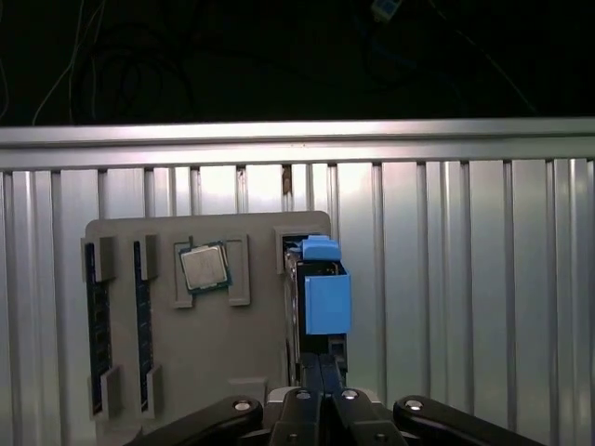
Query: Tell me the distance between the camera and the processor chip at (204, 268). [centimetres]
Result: Estimated at 29.8 cm.
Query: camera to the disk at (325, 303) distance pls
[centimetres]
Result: Depth: 16.2 cm.
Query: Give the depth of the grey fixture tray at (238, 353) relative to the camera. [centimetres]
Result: Looks like 31.2 cm.
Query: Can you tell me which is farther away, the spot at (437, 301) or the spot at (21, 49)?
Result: The more distant is the spot at (21, 49).
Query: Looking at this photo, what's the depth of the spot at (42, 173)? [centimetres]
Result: Its depth is about 31.1 cm.
